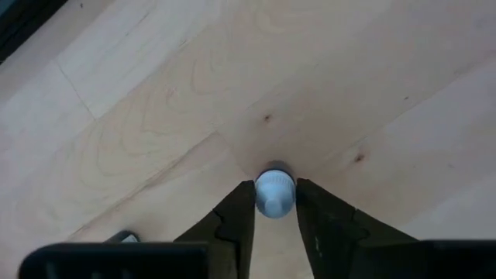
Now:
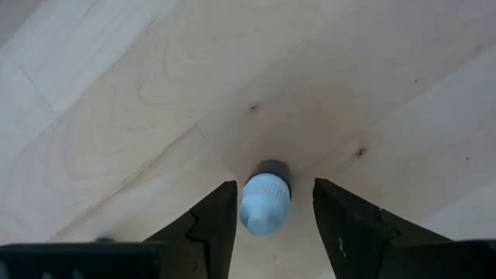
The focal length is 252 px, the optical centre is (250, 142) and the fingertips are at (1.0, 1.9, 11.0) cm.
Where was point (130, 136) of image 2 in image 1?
[158, 139]
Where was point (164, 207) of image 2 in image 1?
[184, 202]
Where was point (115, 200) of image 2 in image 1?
[139, 196]
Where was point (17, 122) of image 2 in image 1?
[57, 125]
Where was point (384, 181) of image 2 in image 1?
[379, 184]
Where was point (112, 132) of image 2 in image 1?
[142, 136]
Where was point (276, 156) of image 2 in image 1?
[284, 158]
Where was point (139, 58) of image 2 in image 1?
[170, 73]
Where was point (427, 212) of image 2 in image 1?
[416, 213]
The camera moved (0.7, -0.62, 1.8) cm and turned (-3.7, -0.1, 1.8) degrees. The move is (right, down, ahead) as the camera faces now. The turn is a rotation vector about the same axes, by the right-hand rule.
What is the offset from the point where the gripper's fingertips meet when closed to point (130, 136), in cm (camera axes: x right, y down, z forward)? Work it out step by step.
Same point in image 1: (158, 139)
Lens distortion: small
Corrected for the turn = (158, 139) rotated by (3.7, 0.1, -1.8) degrees = (158, 126)
Disparity in x = 158 - 130 = 28 px
Pixels from centre = 158 - 250 = -92 px
Depth = (focal length * move right - pixels from centre * move ahead) / disparity = (252 * 0.7 - (-92) * 1.8) / 28 = (176.4 - (-165.6)) / 28 = 342 / 28 = 12.2 cm
Right of the camera = (x - centre x) * depth / focal length = (130 - 250) * 12.2 / 252 = -5.8 cm
Down from the camera = (y - centre y) * depth / focal length = (136 - 142) * 12.2 / 252 = -0.3 cm
Offset = (right, down, depth) - fingertips = (-5.8, -0.3, 12.2) - (1.0, 1.9, 11.0) = (-6.8, -2.2, 1.2) cm
If I closed now, would that point be between the fingertips? no
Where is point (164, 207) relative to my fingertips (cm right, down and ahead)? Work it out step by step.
Same point in image 1: (184, 202)
Lens distortion: small
Corrected for the turn = (184, 202) rotated by (3.7, 0.1, -1.8) degrees = (187, 187)
Disparity in x = 187 - 164 = 23 px
Pixels from centre = 187 - 250 = -63 px
Depth = (focal length * move right - pixels from centre * move ahead) / disparity = (252 * 0.7 - (-63) * 1.8) / 23 = (176.4 - (-113.4)) / 23 = 289.8 / 23 = 12.6 cm
Right of the camera = (x - centre x) * depth / focal length = (164 - 250) * 12.6 / 252 = -4.3 cm
Down from the camera = (y - centre y) * depth / focal length = (207 - 142) * 12.6 / 252 = 3.2 cm
Offset = (right, down, depth) - fingertips = (-4.3, 3.2, 12.6) - (1.0, 1.9, 11.0) = (-5.3, 1.3, 1.6) cm
If I closed now, would that point be between the fingertips? no
